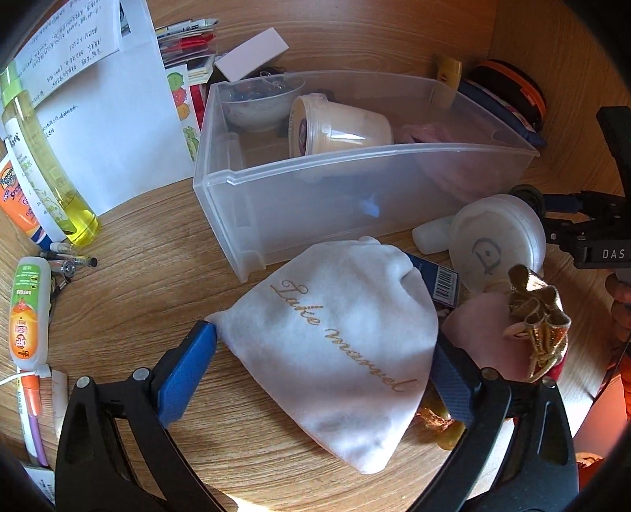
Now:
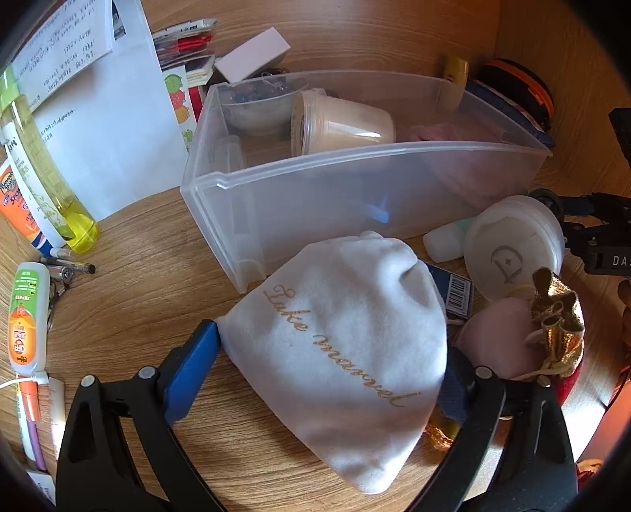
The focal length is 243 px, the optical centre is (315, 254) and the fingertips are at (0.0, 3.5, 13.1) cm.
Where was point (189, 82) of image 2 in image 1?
[190, 80]
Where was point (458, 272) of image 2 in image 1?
[445, 264]
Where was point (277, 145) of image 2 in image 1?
[274, 141]
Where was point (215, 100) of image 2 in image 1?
[216, 98]
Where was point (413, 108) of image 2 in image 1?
[406, 108]
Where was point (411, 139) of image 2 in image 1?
[404, 139]
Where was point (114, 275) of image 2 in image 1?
[117, 267]
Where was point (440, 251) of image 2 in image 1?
[428, 244]
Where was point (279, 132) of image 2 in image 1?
[276, 129]
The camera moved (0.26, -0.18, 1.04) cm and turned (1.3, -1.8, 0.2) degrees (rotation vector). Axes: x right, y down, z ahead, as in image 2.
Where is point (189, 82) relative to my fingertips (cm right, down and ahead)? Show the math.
Match in image 1: (190, 80)
Lens distortion: significant, but it mostly cancels in the depth
Without the rotation = (190, 80) rotated by (-1.3, 1.8, -0.2) degrees = (201, 91)
Disparity in x = 201 - 189 = 12 px
Pixels from centre = 201 - 315 = -114 px
Depth = (focal length * move right - pixels from centre * move ahead) / disparity = (243 * 0.26 - (-114) * 1.04) / 12 = (63.18 - (-118.56)) / 12 = 181.74 / 12 = 15.1 cm
Right of the camera: about -11.1 cm
Down from the camera: about -15.1 cm
From the fingertips = (right, down, depth) - fingertips = (-11.1, -15.1, 15.1) - (0.0, 3.5, 13.1) = (-11.1, -18.6, 2.0) cm
Between the fingers? no
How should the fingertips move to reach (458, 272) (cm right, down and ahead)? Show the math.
Match in image 1: (445, 264)
Lens distortion: too large to triangulate
Depth: about 13.9 cm
Right of the camera: about 9.4 cm
Down from the camera: about 1.2 cm
From the fingertips = (right, down, depth) - fingertips = (9.4, 1.2, 13.9) - (0.0, 3.5, 13.1) = (9.4, -2.3, 0.8) cm
Between the fingers? no
